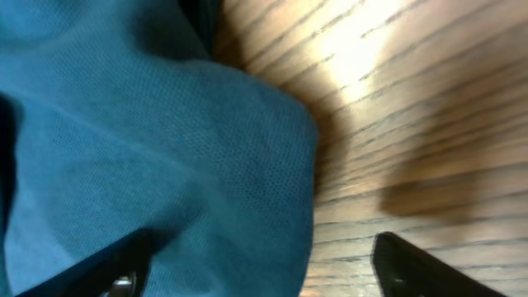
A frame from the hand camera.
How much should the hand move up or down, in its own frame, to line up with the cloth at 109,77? Up by 2.2 in.
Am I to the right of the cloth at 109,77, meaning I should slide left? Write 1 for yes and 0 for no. 1
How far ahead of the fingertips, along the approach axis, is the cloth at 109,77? 0.4 in.
